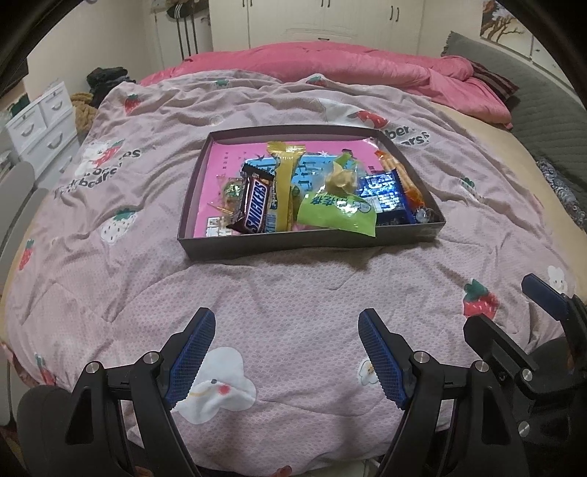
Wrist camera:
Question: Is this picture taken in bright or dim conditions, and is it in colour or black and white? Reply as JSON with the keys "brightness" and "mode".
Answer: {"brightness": "bright", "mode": "colour"}

Question: Point column 241, row 252 — depth? Round it.
Answer: 22 centimetres or so.

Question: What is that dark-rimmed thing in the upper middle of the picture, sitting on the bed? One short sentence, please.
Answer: It is a shallow, dark-sided box or tray with several wrapped packets inside.

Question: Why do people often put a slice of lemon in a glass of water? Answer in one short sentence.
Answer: It gives the water a fresh, slightly sour taste.

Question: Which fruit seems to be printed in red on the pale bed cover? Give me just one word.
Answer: Strawberry

